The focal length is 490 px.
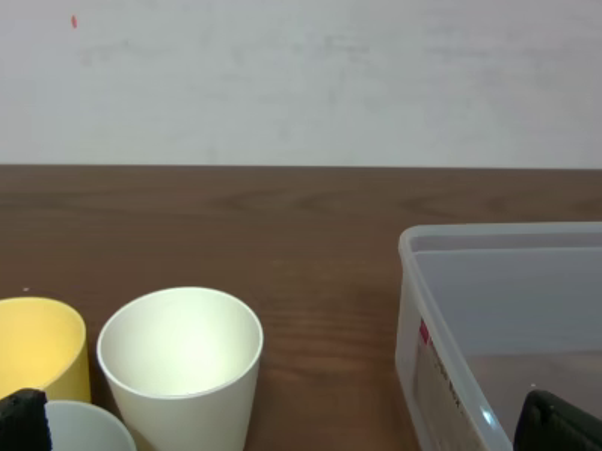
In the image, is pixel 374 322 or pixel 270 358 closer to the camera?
pixel 270 358

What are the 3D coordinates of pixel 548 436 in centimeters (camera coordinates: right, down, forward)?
(4.3, 3.7, 8.5)

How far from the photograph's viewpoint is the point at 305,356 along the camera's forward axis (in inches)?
13.18

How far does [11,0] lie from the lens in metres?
0.504

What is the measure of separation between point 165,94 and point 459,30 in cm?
33.2

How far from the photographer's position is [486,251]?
305 mm

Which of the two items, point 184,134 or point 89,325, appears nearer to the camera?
point 89,325

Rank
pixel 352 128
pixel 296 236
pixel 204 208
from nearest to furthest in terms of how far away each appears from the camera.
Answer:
pixel 296 236
pixel 204 208
pixel 352 128

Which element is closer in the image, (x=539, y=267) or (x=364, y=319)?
(x=539, y=267)

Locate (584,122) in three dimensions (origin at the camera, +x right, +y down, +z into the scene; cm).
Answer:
(34.0, -12.3, 60.7)

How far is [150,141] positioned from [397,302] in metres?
0.362

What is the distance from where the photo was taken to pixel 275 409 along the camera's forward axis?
29.5 cm

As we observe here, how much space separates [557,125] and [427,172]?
6.37 inches

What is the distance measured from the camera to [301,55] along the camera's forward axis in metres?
0.545

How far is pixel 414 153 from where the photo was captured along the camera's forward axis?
61.2 cm

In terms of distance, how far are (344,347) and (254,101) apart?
330mm

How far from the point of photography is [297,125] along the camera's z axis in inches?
23.03

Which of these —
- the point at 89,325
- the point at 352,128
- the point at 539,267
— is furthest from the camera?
the point at 352,128

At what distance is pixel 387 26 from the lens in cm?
53.7

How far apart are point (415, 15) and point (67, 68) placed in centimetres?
38.6

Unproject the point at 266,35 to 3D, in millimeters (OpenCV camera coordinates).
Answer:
(-38, -204, 533)

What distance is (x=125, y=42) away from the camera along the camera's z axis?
20.86 inches

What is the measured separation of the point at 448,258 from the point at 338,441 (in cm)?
12.6
